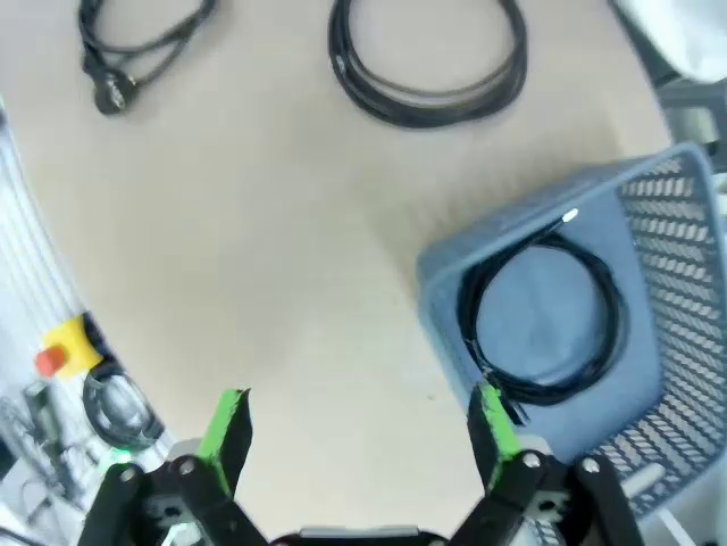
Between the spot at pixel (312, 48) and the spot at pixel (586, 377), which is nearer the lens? The spot at pixel (312, 48) is the nearer one.
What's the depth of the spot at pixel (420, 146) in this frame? Looks like 12.5 inches.
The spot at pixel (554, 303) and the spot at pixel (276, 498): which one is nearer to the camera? It's the spot at pixel (554, 303).
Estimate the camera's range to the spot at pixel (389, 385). Depth: 14.5 inches.
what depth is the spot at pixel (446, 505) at Estimated at 16.0 inches.
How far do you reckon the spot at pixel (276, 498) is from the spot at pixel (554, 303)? Close to 13.9 inches.
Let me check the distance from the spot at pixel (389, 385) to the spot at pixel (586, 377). Looks like 7.6 inches.
